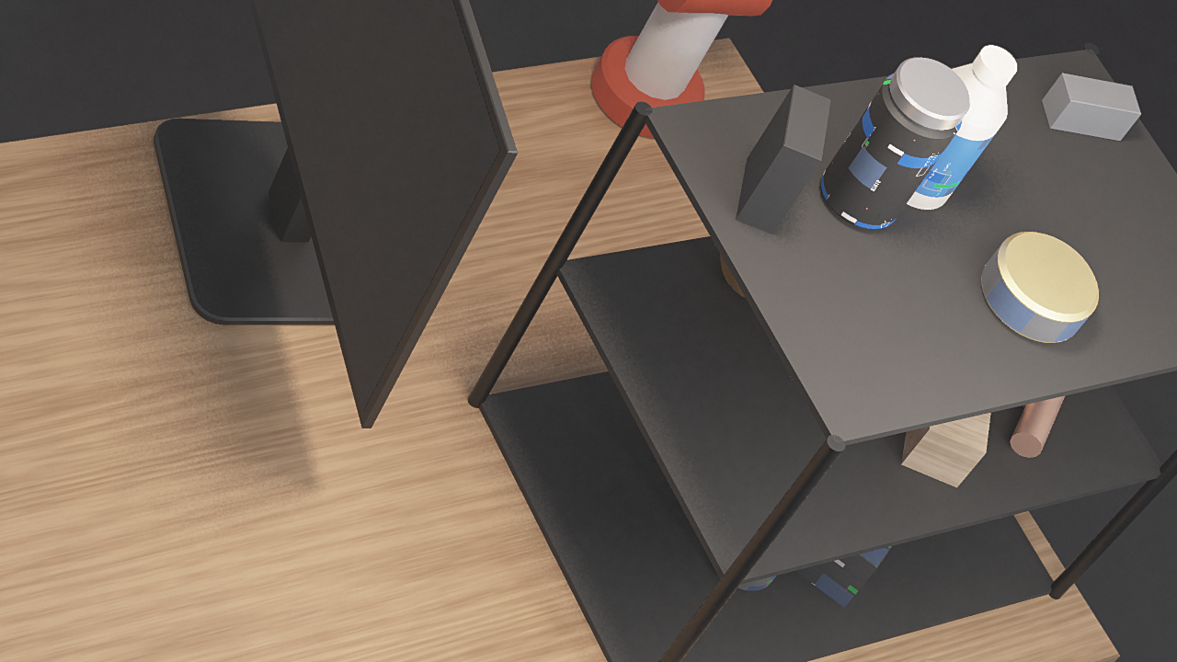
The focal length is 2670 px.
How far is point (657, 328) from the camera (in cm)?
213.4
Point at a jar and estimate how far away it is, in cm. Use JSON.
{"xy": [896, 142], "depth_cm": 193.5}
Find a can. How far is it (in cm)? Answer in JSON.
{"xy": [1040, 287], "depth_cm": 198.9}
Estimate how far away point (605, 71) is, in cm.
254.0
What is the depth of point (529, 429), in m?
2.273
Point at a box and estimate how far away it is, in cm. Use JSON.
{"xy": [783, 159], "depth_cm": 191.2}
